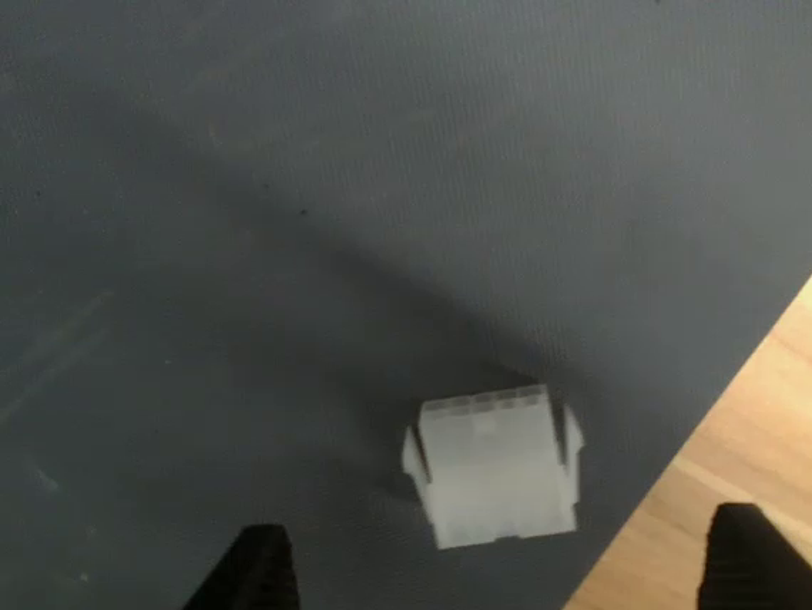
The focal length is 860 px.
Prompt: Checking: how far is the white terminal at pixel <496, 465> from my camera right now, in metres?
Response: 0.151

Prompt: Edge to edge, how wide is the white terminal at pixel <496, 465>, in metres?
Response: 0.031

